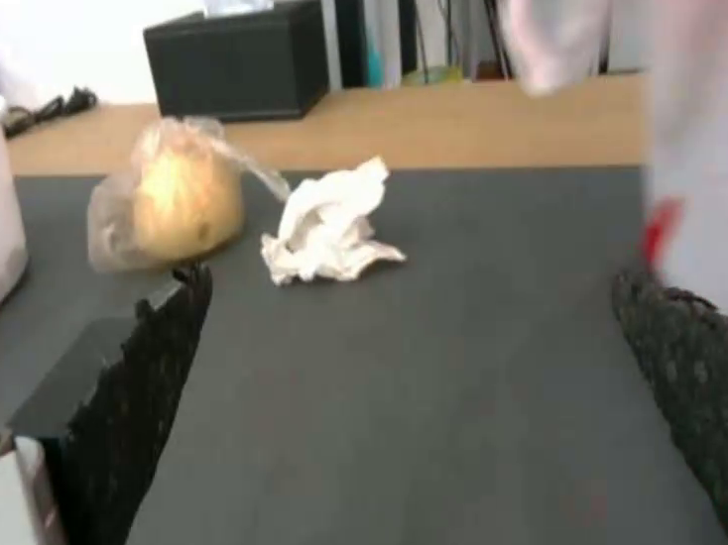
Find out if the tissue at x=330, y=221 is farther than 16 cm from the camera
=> yes
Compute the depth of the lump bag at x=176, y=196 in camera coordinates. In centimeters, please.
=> approx. 34 cm
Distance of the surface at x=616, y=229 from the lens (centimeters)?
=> approx. 33 cm
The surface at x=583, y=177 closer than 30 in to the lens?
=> yes
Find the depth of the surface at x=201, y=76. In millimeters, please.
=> approx. 619 mm
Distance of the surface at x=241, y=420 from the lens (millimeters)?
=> approx. 250 mm
